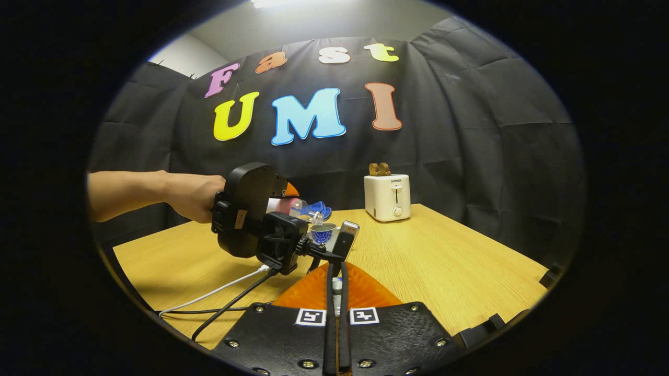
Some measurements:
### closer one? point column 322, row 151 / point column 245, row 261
Point column 245, row 261 is the nearer one.

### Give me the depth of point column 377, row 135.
Its depth is about 711 millimeters.

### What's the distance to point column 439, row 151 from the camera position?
Maybe 653 millimeters.

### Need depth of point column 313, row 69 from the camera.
About 682 millimeters.

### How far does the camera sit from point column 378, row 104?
Point column 378, row 104 sits about 691 millimeters away.

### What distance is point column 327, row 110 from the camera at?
Looks like 701 millimeters.

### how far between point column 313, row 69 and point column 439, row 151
That's roughly 818 millimeters.

